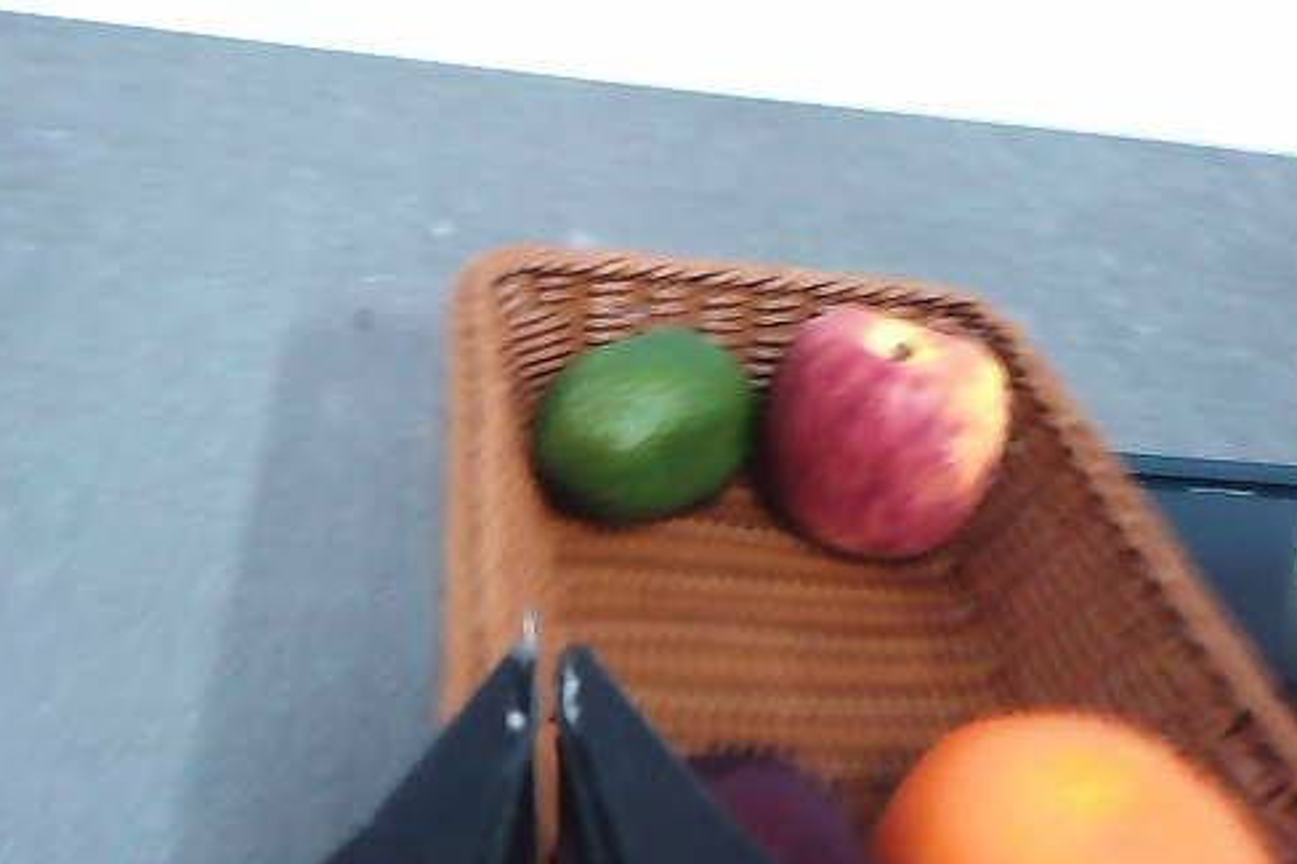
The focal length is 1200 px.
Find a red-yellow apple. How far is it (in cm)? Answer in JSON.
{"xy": [889, 434], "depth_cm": 34.6}
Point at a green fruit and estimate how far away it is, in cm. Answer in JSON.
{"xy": [649, 424], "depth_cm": 35.2}
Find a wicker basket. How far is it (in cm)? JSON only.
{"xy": [737, 612], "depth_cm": 35.9}
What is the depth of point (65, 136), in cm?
57.6
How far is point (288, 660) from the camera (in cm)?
33.7
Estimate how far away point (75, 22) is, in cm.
69.1
